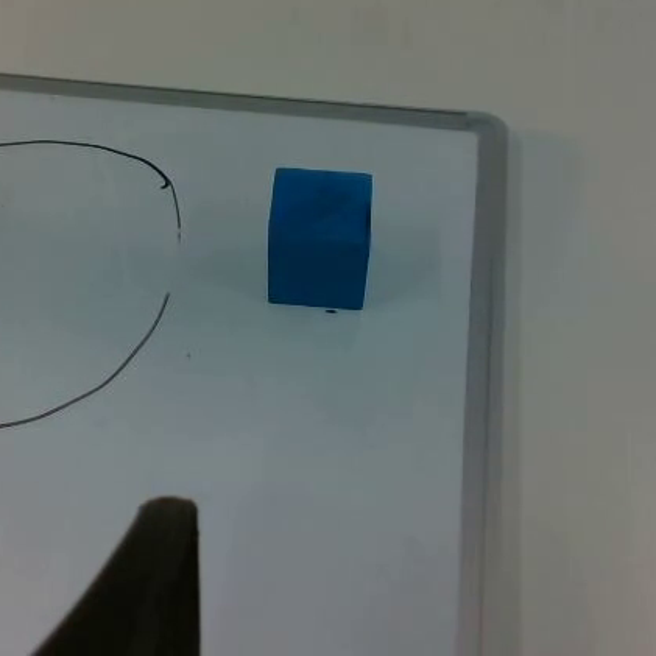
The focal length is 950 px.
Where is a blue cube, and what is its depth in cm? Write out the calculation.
Pixel: (318, 237)
Endpoints: (315, 306), (323, 169)
Apparent size = √((323 − 315)² + (306 − 169)²) = 137 px
Actual size ≈ 6.8 cm
Depth = focal length × actual size / apparent size = 950 × 6.8 / 137 = 47.2 cm
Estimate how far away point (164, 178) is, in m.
0.551
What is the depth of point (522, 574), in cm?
38.8
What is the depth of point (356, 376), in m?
0.452
